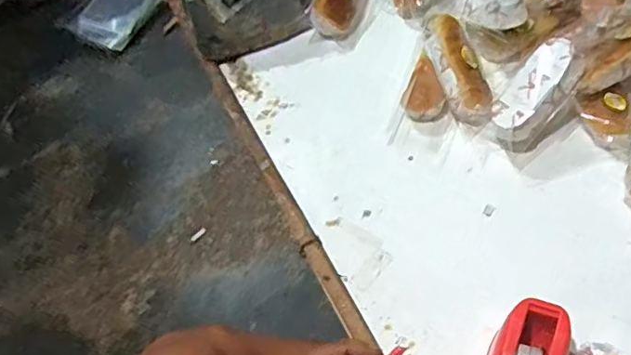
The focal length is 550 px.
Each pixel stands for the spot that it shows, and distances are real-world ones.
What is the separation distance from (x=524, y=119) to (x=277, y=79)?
15.42 inches

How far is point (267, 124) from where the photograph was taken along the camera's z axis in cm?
84.7

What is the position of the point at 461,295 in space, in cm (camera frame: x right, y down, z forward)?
(17.7, 14.2, 63.6)

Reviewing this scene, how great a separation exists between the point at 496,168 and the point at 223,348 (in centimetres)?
41.4

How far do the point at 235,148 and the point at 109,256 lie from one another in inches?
12.48

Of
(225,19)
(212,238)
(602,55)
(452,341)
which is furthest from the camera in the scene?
(212,238)

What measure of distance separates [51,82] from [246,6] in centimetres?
69.3

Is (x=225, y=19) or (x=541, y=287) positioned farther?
(x=225, y=19)

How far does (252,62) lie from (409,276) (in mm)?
447

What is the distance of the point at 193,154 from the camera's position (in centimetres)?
120.5

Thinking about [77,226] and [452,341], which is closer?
[452,341]

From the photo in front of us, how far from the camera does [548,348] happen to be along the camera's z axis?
490mm

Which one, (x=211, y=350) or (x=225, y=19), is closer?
(x=211, y=350)

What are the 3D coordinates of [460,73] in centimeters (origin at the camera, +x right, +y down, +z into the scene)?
(19.9, -14.0, 74.2)

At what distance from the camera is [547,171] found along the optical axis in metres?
0.698

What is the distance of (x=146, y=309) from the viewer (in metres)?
1.039

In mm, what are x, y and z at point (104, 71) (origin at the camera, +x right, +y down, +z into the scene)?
(-472, -237, 1413)

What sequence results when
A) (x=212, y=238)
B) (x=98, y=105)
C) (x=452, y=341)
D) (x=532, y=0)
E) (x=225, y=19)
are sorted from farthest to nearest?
(x=98, y=105), (x=212, y=238), (x=225, y=19), (x=532, y=0), (x=452, y=341)

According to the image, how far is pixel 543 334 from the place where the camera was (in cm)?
49.7

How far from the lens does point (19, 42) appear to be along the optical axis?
1636mm

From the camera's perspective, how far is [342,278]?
0.680 m

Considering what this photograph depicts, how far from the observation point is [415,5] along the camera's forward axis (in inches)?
34.78

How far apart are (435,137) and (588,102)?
0.211 meters
